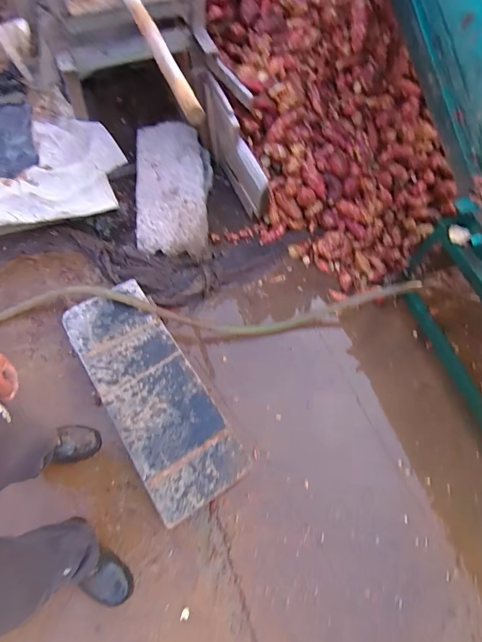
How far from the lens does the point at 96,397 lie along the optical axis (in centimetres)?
139.3

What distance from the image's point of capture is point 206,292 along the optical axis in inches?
62.05

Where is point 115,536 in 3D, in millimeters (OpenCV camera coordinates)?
(-397, 680, 1172)

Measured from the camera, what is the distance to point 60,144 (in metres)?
1.65

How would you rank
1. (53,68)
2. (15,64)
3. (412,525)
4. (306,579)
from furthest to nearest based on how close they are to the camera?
(15,64)
(53,68)
(412,525)
(306,579)

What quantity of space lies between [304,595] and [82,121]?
190.9cm

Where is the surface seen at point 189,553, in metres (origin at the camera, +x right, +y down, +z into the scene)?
(-0.162, 0.727, 1.160)

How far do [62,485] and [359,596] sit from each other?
3.301 feet

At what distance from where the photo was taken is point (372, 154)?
1.83 metres

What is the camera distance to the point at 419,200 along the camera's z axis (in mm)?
1782

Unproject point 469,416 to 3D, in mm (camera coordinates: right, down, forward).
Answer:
(863, 361, 1432)

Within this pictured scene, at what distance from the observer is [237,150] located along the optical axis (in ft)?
5.50

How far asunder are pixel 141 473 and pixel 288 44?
5.941 ft

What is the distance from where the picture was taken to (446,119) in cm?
129.5

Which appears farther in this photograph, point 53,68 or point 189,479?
point 53,68

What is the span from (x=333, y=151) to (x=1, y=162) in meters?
1.69

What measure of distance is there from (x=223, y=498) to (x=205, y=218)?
3.792 ft

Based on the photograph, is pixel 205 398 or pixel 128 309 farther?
pixel 128 309

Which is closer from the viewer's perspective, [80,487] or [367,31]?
[80,487]

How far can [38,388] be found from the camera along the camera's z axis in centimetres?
138.0

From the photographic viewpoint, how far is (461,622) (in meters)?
1.09

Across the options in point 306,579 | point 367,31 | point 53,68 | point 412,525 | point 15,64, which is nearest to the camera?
point 306,579

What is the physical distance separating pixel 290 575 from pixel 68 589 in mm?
681
